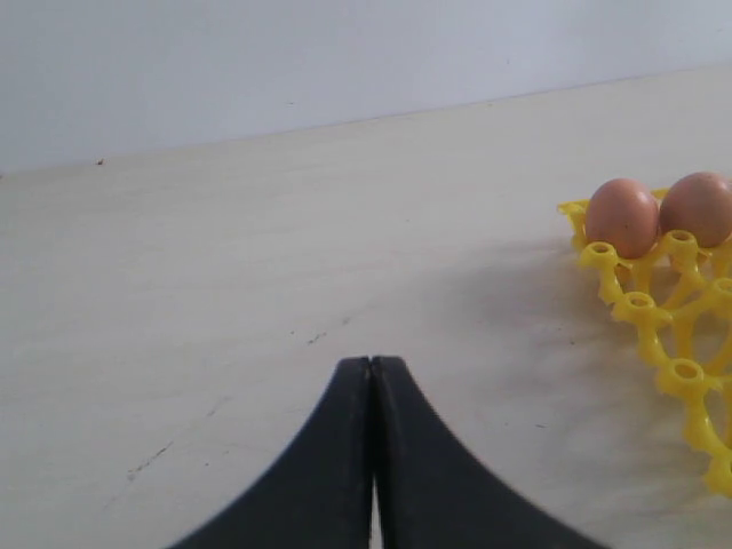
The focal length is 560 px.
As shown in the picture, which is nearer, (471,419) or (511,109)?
(471,419)

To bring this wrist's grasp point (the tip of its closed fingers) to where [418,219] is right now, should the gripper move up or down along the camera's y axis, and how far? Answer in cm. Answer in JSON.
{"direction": "up", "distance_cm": 5.7}

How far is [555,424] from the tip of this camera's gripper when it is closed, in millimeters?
211

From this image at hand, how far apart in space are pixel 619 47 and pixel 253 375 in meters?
0.590

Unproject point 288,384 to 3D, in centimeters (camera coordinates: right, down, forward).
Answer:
(-4.5, 8.1, 33.6)

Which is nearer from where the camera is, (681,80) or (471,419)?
(471,419)

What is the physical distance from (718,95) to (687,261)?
0.400m

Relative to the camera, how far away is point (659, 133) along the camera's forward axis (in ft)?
1.850

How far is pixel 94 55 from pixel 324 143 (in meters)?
0.250

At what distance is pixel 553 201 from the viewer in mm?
470

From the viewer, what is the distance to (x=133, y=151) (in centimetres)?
65.8

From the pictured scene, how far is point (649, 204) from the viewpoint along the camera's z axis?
0.343 m

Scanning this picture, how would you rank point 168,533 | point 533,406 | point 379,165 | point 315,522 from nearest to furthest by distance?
point 315,522 < point 168,533 < point 533,406 < point 379,165

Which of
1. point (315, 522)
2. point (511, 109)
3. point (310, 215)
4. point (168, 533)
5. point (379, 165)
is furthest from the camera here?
point (511, 109)

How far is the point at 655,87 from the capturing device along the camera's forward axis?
67.1cm

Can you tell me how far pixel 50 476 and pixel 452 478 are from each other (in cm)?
30.7

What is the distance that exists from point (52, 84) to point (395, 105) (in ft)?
1.219

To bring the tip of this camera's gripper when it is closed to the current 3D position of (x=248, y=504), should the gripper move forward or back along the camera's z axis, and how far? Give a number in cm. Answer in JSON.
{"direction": "back", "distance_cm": 5.3}

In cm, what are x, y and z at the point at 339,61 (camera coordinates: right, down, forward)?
(-2.8, -20.9, 62.9)

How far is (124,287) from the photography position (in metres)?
0.438

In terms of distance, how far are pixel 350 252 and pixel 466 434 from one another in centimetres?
20.7

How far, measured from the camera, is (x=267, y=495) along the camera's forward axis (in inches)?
2.72

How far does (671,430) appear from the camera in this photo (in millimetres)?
285

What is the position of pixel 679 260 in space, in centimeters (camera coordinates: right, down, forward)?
(18.9, 0.7, 33.9)

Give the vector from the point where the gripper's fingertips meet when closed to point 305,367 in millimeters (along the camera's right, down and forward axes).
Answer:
(-37, 41, 226)

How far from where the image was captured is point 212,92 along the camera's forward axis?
2.054 feet
